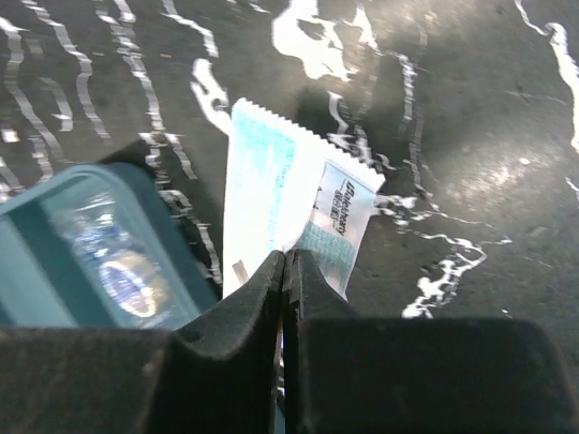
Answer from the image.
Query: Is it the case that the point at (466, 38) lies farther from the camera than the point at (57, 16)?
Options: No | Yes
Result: No
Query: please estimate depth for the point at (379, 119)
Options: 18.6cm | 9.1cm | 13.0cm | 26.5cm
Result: 18.6cm
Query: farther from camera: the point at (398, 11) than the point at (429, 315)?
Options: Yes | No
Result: No
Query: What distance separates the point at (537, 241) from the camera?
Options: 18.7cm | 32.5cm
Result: 18.7cm
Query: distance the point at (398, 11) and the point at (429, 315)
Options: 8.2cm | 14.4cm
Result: 14.4cm
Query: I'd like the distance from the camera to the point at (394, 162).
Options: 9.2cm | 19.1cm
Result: 19.1cm
